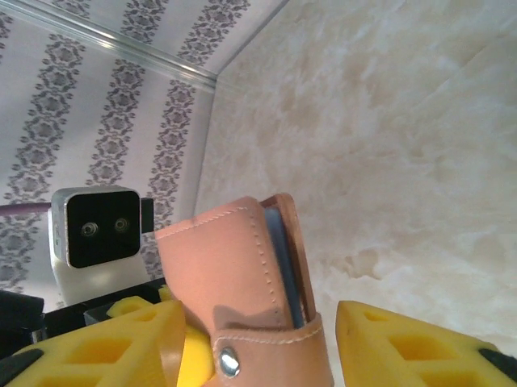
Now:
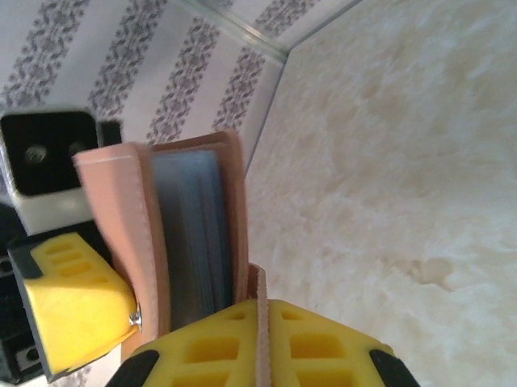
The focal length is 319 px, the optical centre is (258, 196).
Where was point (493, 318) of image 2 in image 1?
[416, 297]
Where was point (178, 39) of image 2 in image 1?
[104, 82]
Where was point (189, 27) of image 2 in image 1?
[112, 68]
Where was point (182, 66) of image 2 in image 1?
[112, 107]
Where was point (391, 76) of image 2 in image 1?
[302, 87]
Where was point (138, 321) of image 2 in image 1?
moved
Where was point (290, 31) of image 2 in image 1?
[213, 58]
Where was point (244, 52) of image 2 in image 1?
[173, 84]
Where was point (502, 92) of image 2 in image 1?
[388, 88]
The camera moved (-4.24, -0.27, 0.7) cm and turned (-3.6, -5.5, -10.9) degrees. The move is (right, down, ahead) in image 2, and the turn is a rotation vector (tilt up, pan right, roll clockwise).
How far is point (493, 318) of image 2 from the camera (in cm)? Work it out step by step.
Match in image 1: (416, 297)
Lens distortion: small
Without the rotation = (416, 297) rotated by (3.6, 5.5, 10.9) degrees = (431, 312)
Shift in x = 431 - 493 = -62 px
Pixels from centre = 431 - 258 = 173 px
Depth = (focal length · move right - pixels from centre · move ahead) / shift = (319 · (-4.24) - 173 · 0.7) / (-62) = (-1352.56 - 121.1) / (-62) = -1473.66 / (-62) = 23.8 cm
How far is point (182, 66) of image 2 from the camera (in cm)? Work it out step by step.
Match in image 1: (112, 107)
Lens distortion: small
Without the rotation = (112, 107) rotated by (3.6, 5.5, 10.9) degrees = (165, 66)
Shift in x = 165 - 182 = -17 px
Pixels from centre = 165 - 258 = -93 px
Depth = (focal length · move right - pixels from centre · move ahead) / shift = (319 · (-4.24) - (-93) · 0.7) / (-17) = (-1352.56 - (-65.1)) / (-17) = -1287.46 / (-17) = 75.7 cm
